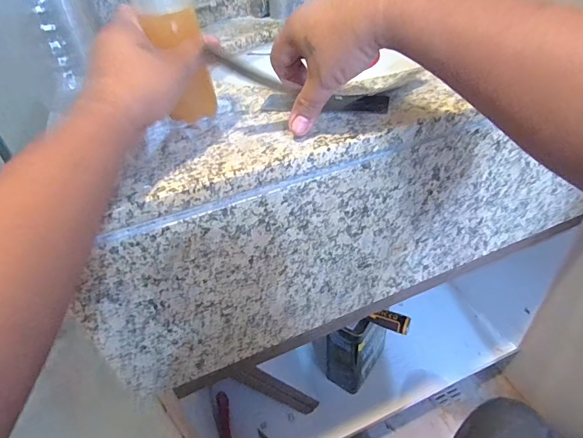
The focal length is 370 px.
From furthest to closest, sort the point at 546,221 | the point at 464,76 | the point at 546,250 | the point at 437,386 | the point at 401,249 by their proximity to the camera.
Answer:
the point at 437,386
the point at 546,250
the point at 546,221
the point at 401,249
the point at 464,76

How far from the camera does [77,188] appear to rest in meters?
0.24

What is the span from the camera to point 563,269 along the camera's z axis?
800mm

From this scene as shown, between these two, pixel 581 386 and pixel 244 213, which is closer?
pixel 244 213

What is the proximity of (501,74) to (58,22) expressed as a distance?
558 mm

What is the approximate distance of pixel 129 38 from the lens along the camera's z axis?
297mm

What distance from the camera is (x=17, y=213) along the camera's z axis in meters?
0.20

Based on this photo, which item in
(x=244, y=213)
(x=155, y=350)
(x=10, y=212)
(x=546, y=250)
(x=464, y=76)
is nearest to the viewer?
(x=10, y=212)

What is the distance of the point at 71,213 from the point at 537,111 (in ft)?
0.96

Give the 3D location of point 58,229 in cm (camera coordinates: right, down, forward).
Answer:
(-14.0, 0.6, 22.5)

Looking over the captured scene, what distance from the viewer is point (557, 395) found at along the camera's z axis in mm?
906

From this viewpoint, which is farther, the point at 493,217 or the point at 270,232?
the point at 493,217

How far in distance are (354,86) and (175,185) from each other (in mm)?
249

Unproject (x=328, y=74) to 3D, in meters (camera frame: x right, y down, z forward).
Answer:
(0.030, -0.116, 0.298)

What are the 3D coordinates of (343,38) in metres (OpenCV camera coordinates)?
(0.039, -0.135, 0.277)

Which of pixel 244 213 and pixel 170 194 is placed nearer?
pixel 170 194

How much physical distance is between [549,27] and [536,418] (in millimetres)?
569

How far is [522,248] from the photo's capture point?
2.860 feet

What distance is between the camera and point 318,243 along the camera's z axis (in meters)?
0.40

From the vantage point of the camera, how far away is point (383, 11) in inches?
9.99

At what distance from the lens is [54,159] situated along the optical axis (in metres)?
0.23

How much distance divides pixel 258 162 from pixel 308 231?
0.321 ft

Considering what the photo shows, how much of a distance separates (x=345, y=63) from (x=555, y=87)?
5.54 inches
